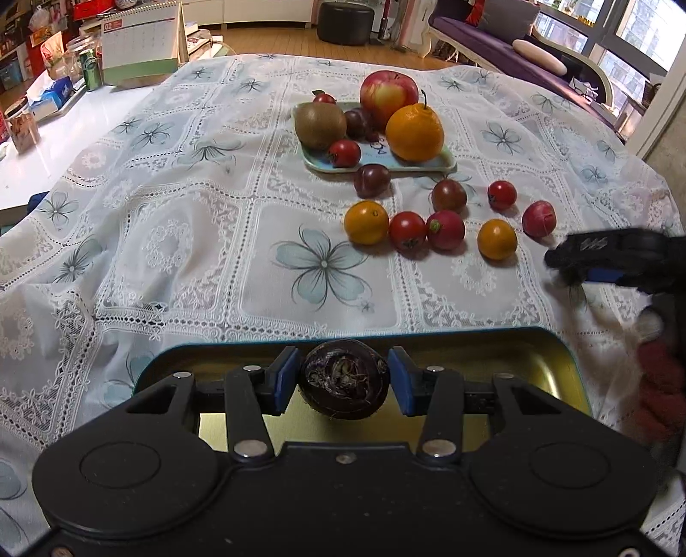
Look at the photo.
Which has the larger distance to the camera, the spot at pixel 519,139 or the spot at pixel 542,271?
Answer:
Farther: the spot at pixel 519,139
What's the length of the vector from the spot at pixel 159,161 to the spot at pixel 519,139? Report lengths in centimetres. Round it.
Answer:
Around 51 cm, point to point.
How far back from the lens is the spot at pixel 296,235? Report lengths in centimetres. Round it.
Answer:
Roughly 26 cm.
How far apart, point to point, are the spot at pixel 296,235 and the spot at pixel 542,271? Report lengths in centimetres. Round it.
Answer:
roughly 24 cm
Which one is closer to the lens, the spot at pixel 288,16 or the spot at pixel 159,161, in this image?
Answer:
I'd say the spot at pixel 159,161.
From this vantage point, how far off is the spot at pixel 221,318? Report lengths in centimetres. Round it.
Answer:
The spot at pixel 221,318 sits about 20 cm away.
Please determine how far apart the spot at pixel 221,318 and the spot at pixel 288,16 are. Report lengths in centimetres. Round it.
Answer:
~276 cm
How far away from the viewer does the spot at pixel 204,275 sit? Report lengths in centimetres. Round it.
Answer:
22 cm.
